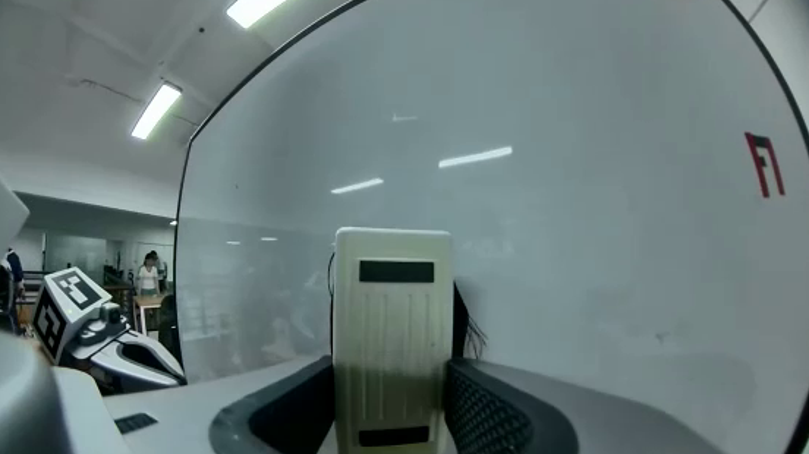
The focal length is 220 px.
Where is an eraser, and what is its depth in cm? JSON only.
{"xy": [392, 311], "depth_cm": 9.2}
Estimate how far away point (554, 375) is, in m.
0.118
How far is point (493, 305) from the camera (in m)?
0.143
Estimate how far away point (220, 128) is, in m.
0.404
